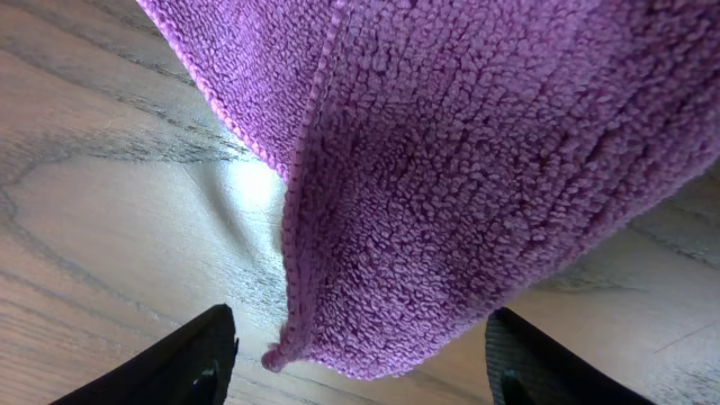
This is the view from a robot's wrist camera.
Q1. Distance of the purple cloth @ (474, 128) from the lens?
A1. 0.078 m

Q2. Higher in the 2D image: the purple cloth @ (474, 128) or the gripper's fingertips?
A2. The purple cloth @ (474, 128)

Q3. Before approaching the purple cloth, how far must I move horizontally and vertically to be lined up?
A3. Right: 0.025 m, up: 0.053 m

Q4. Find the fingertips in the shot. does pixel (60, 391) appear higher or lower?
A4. Lower

